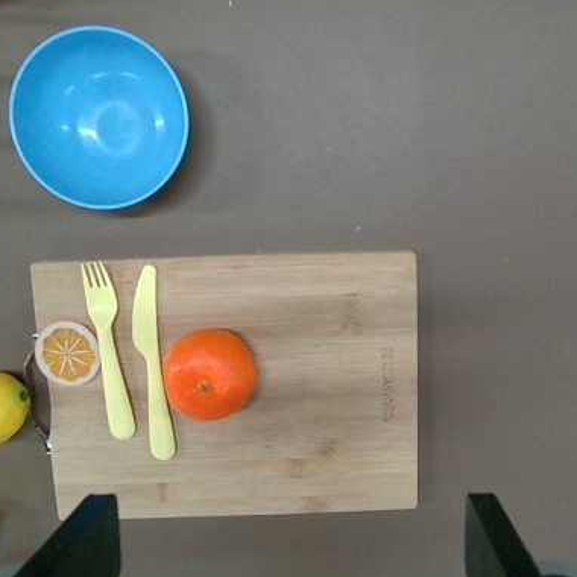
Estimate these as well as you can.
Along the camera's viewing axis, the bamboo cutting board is 524 millimeters out.
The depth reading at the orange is 458 millimeters.
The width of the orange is 74 millimeters.
